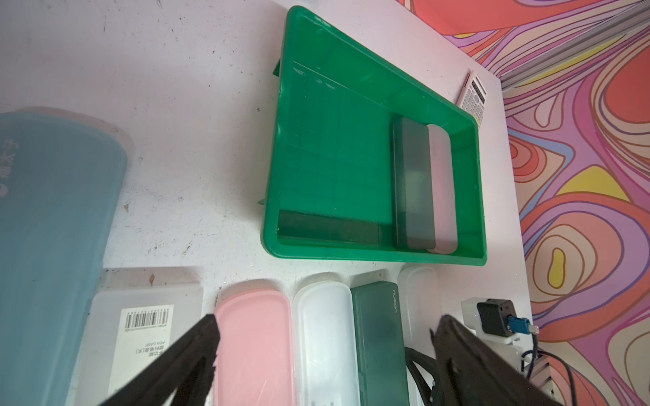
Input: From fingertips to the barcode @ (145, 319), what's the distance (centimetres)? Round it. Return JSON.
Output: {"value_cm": 16}
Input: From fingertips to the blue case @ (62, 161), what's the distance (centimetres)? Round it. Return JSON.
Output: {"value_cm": 22}
